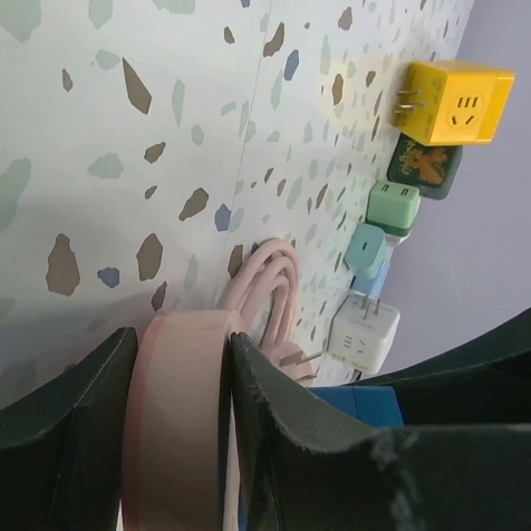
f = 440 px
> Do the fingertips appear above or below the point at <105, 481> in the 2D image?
The fingertips appear above the point at <105, 481> in the 2D image.
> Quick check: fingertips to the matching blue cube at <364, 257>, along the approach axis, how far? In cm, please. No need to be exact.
Around 20cm forward.
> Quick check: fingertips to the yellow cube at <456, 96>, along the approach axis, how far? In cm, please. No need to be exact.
Around 25cm forward.
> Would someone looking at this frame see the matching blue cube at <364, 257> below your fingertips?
No.
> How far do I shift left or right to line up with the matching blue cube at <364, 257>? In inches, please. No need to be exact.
6in right to line up with the matching blue cube at <364, 257>.
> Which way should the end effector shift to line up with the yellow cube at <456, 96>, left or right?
Confirmed: right.
